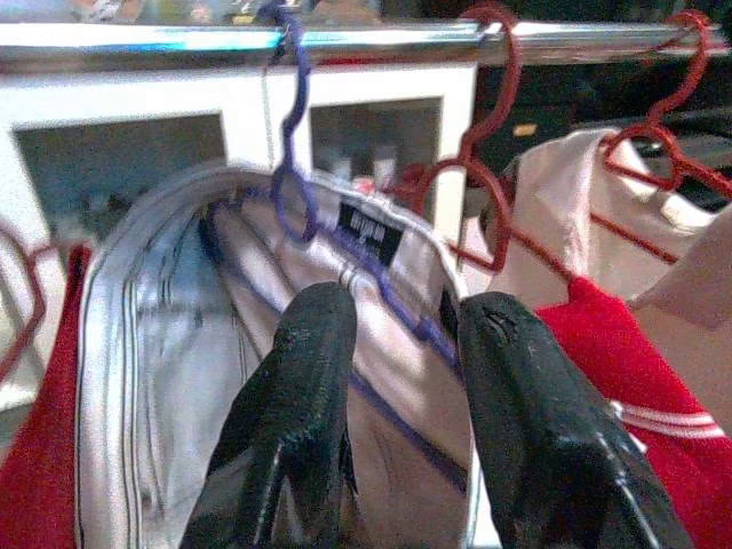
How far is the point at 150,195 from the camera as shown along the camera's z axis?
23.6 centimetres

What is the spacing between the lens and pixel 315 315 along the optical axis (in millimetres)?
83

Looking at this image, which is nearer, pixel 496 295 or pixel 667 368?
pixel 496 295

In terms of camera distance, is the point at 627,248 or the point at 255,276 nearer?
the point at 255,276

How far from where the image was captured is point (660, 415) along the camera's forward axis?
0.681 ft

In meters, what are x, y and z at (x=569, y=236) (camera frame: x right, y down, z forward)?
(0.158, -0.030, 0.366)

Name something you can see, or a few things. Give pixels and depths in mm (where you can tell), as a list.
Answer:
- black label (368, 232): 213 mm
- purple hanger (291, 124)

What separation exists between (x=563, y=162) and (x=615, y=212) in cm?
6.0

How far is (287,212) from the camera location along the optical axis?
240 mm

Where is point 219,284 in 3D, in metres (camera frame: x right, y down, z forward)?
(-0.090, 0.006, 0.279)

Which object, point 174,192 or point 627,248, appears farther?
point 627,248

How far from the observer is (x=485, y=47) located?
0.761ft

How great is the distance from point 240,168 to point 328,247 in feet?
0.19

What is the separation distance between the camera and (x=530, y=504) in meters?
0.06

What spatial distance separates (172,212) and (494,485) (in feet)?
0.71

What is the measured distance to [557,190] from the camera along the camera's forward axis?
14.74 inches

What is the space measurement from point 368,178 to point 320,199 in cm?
69.7

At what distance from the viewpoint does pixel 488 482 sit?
0.257 ft
